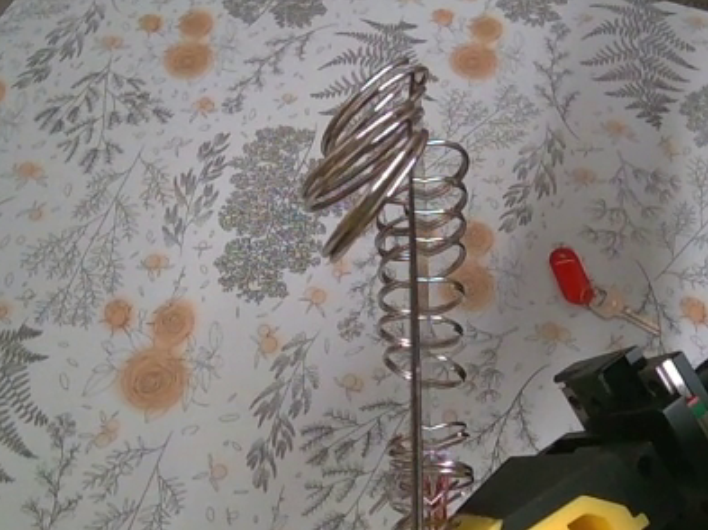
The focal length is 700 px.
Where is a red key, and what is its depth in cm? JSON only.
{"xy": [568, 271], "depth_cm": 50.2}
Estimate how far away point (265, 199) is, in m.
0.524
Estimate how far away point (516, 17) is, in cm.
61.9
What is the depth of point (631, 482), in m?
0.189
